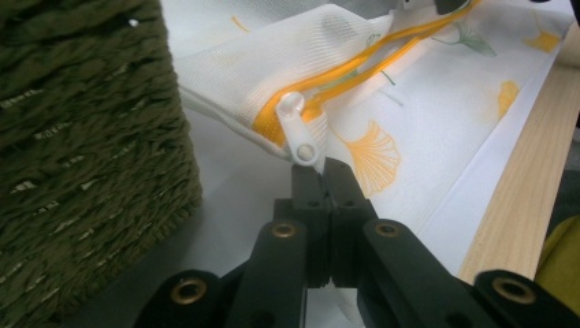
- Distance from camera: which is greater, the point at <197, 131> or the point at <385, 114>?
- the point at <385, 114>
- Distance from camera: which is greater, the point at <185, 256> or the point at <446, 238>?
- the point at <446, 238>
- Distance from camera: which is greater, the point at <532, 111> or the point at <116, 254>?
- the point at <532, 111>
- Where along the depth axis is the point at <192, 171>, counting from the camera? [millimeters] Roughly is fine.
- 105 millimeters
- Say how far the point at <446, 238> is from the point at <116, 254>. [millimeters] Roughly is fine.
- 146 millimeters
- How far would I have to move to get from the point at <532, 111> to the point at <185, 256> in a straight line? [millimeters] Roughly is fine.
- 290 millimeters
